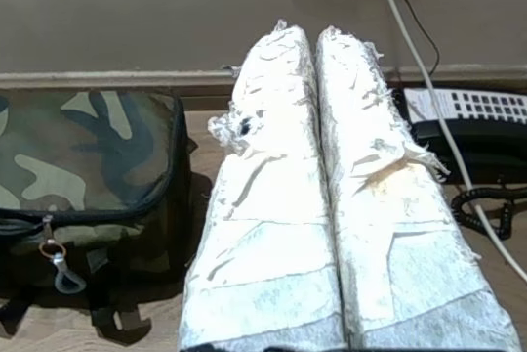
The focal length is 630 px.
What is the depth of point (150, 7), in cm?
92.1
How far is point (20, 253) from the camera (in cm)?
72.8
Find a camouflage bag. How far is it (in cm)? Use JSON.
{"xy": [44, 200], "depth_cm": 72.1}
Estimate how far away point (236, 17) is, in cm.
92.9
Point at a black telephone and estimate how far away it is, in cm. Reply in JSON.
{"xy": [512, 150], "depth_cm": 88.5}
